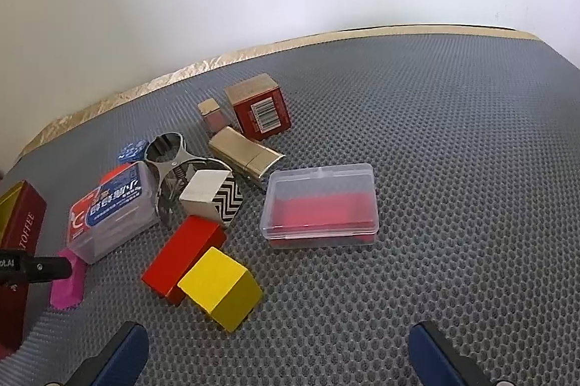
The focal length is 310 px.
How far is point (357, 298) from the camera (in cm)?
15.5
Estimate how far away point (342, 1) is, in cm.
39.1
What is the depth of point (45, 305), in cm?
21.5
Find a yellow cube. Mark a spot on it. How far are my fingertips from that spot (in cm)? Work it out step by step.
Where the fingertips would meet: at (280, 321), depth: about 12.9 cm
Yellow cube: at (217, 284), depth: about 15.4 cm
Ahead = object depth - fingertip depth = 15.4 - 12.9 = 2.5 cm
Right of the fingertips: about -3.2 cm
Down from the fingertips: about -1.2 cm
Straight-line distance = sqrt(ahead^2 + right^2 + down^2) = sqrt(2.5^2 + (-3.2)^2 + (-1.2)^2) = 4.2 cm
